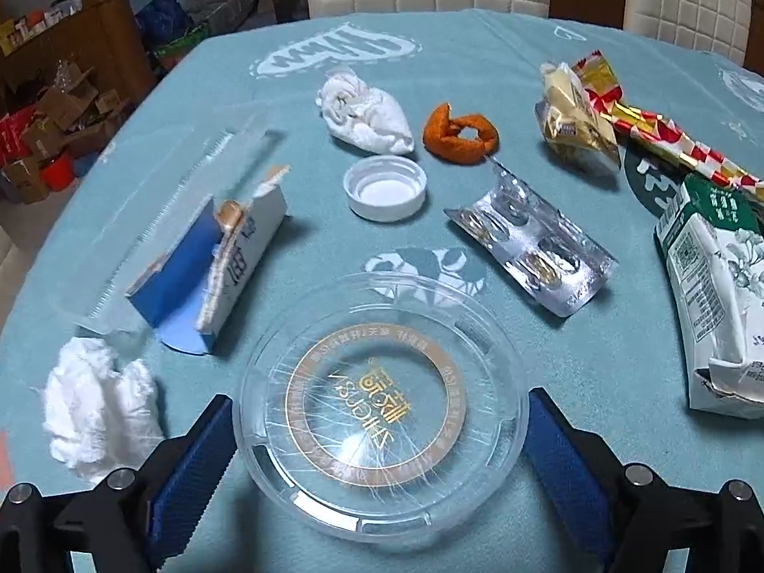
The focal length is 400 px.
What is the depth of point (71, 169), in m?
1.698
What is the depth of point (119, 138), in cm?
28.7
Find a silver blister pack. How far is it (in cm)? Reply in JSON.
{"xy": [531, 243], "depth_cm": 16.4}
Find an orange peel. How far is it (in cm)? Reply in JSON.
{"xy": [460, 135], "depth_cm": 22.3}
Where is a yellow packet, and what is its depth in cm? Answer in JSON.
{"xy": [574, 118], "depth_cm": 18.8}
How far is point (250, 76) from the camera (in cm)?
32.6
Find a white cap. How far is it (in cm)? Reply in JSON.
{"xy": [384, 187], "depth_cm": 19.7}
